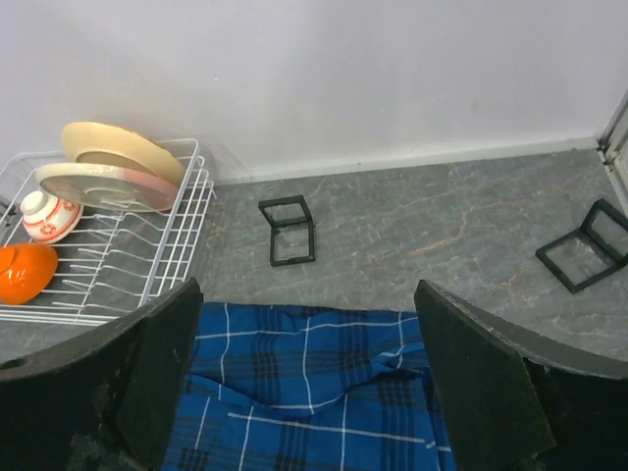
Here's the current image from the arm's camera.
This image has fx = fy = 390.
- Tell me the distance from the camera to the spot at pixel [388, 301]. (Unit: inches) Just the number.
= 20.6
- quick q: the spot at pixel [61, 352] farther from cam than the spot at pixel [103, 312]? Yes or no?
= no
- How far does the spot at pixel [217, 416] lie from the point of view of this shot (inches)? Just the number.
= 19.4
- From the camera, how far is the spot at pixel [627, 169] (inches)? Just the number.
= 21.7
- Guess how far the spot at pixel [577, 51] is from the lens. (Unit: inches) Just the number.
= 19.0
